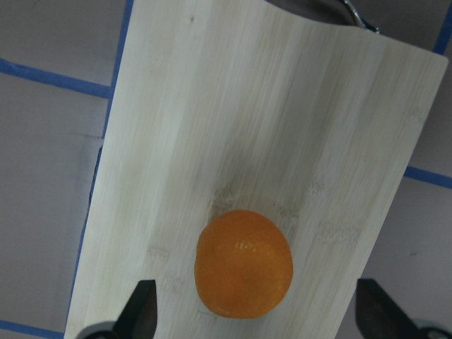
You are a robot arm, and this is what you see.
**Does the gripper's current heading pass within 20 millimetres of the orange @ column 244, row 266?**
Yes.

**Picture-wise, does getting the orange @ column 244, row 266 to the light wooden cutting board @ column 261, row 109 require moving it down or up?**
Up.

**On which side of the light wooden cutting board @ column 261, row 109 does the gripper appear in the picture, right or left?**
Left.

